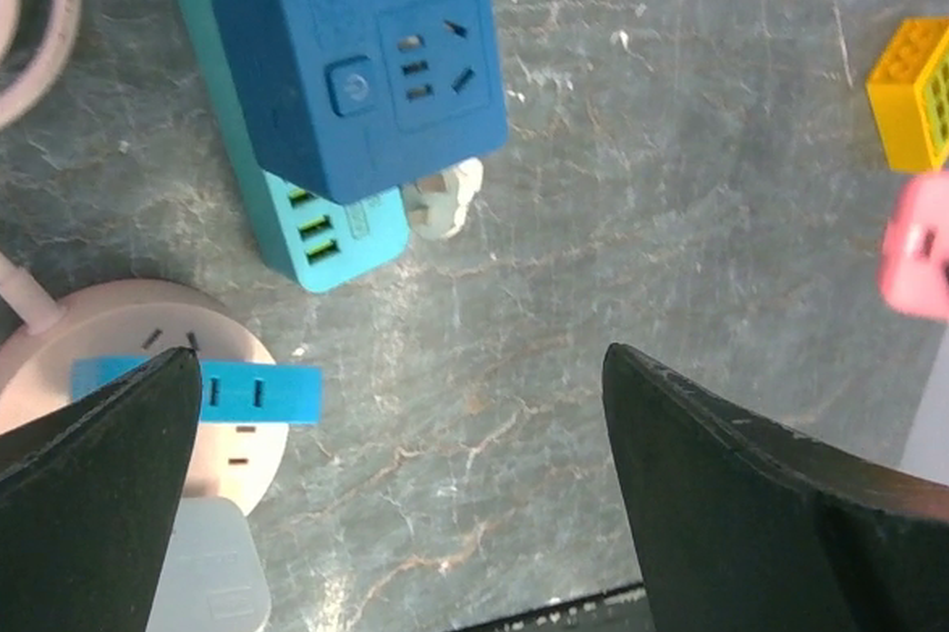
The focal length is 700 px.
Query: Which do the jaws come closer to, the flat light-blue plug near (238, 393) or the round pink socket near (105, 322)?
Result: The flat light-blue plug.
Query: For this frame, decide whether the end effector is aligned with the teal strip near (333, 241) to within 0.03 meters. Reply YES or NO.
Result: NO.
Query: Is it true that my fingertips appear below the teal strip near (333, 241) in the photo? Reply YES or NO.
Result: YES.
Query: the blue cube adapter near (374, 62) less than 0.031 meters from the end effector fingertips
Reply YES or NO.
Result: NO.
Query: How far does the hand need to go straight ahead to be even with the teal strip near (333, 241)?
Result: Approximately 0.088 meters.
